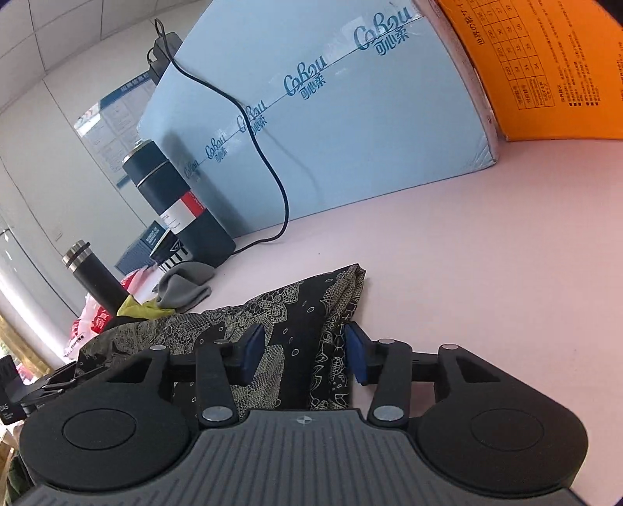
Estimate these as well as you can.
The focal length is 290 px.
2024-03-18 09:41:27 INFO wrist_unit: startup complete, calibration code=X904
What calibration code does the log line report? X904
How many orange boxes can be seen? There is one orange box.
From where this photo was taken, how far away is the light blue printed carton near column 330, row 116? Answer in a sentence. The distance from the camera to the light blue printed carton near column 330, row 116 is 254 millimetres.
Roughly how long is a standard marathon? About 42.2 kilometres
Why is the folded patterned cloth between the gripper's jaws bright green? It isn't; it's black with a pale pattern.
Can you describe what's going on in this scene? A black two-jawed gripper is positioned over a pale pink surface, close to a dark patterned cloth. Behind it are a large printed carton, an orange box, dark cylindrical containers and a black cable. The view is tilted, with white walls and ceiling panels in the background.
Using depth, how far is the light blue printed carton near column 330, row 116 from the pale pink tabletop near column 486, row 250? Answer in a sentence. The pale pink tabletop near column 486, row 250 lies at a distance from the light blue printed carton near column 330, row 116 of about 186 millimetres.
